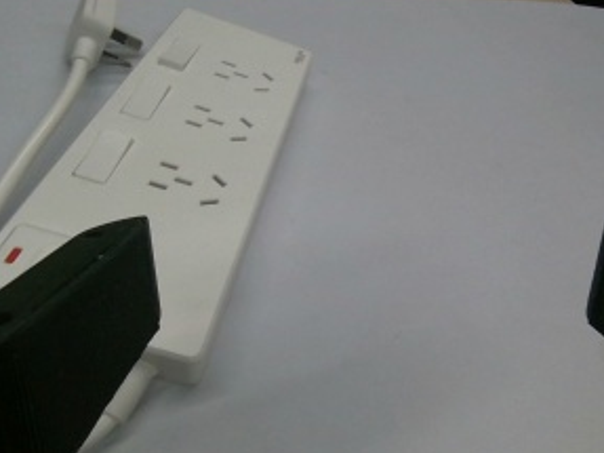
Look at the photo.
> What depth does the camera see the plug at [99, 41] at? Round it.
approximately 26 cm
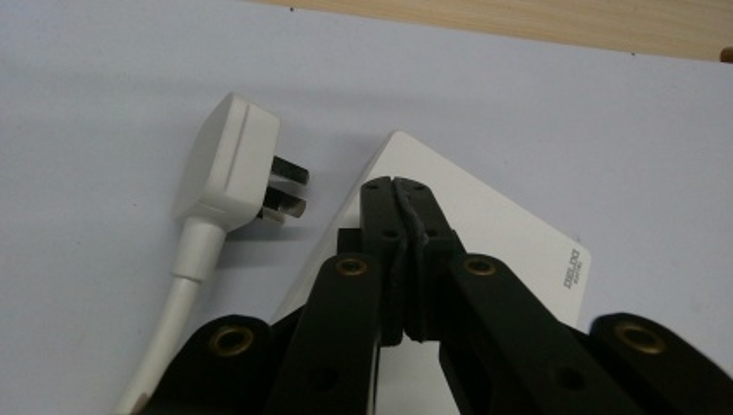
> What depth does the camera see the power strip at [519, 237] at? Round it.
approximately 13 cm
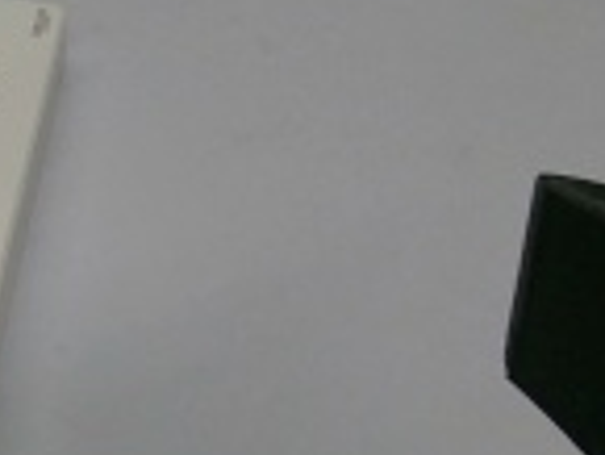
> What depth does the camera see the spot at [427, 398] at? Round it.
approximately 27 cm
